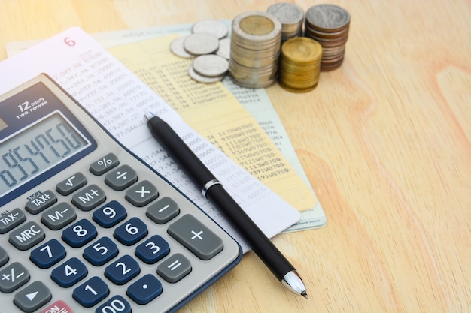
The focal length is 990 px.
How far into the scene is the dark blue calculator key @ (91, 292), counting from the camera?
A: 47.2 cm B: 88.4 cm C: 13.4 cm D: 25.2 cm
A
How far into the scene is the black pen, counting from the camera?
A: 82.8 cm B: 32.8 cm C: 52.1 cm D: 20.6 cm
C
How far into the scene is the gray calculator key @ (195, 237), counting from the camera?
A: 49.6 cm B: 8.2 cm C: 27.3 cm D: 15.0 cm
A
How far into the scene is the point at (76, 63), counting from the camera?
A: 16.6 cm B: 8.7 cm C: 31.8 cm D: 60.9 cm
D
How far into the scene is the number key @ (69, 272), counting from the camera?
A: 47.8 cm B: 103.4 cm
A
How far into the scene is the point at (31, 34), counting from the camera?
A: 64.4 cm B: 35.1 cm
A
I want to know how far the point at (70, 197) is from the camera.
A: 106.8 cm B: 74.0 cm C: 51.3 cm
C
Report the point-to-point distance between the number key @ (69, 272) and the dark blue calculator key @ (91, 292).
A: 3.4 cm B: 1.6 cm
B
